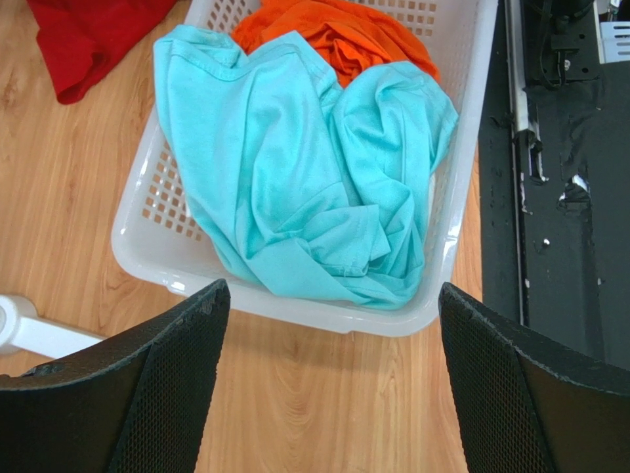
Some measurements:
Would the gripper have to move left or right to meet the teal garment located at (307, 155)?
My answer: left.
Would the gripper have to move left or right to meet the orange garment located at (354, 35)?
My answer: right.
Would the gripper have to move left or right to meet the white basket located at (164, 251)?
My answer: left.
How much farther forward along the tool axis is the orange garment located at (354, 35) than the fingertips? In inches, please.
12 inches more.
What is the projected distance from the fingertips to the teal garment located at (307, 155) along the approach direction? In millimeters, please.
183 millimeters ahead.
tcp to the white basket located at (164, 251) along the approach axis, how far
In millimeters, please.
About 142 millimeters along the axis.
